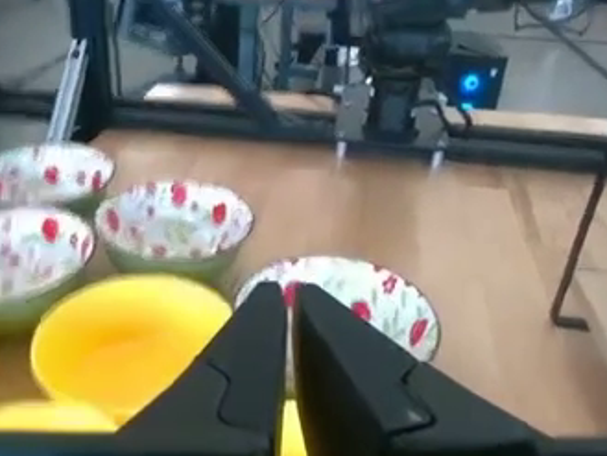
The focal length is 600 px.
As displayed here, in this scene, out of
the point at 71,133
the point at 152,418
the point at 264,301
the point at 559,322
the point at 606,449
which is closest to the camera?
the point at 606,449

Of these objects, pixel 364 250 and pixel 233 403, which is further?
pixel 364 250

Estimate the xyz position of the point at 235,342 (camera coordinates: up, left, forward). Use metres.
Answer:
(-0.015, 0.009, 0.078)

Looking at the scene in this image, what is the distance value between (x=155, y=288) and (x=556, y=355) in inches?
12.19

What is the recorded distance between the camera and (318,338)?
0.08 m

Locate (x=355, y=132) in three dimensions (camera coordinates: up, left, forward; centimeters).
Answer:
(11.7, -6.0, 73.6)

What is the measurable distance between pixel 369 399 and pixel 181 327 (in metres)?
0.36

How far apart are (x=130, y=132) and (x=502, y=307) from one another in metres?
0.52

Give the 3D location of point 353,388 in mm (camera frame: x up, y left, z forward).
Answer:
(-18, -5, 69)

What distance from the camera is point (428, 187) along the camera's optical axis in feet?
2.48

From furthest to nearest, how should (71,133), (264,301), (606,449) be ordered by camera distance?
1. (71,133)
2. (264,301)
3. (606,449)

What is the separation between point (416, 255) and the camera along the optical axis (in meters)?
0.61

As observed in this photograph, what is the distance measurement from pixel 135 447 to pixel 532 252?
2.134 feet

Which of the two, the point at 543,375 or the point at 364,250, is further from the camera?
the point at 364,250

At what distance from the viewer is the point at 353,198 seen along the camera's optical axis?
707 millimetres

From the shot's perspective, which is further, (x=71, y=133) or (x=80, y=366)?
(x=71, y=133)

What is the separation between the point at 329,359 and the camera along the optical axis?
79 millimetres

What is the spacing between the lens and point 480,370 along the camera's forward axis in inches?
18.04

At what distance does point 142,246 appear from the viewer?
49.5 cm

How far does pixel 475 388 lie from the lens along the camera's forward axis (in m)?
0.44

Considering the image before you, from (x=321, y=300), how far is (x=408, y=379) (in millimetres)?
29

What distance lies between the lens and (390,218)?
2.199 ft
